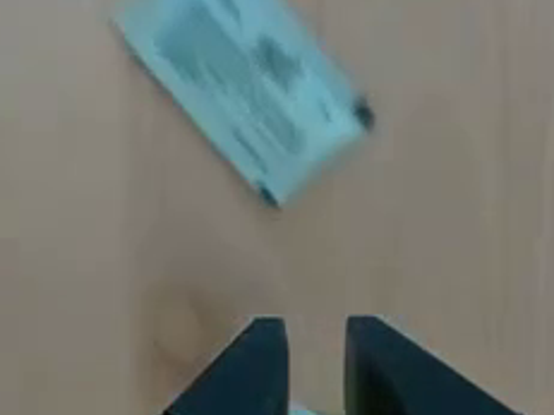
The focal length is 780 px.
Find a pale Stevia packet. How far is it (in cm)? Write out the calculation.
Pixel: (214, 29)
Edge pixels: (188, 112), (299, 17)
Span in pixels = sqrt((299 - 188)**2 + (112 - 17)**2) = 146 px
Real span ~ 3.6 cm
Depth = focal length * real span / span in pixels = 780 * 3.6 / 146 = 19.2 cm
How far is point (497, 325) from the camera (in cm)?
19.9
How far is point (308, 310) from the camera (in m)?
0.193
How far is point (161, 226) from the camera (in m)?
0.188
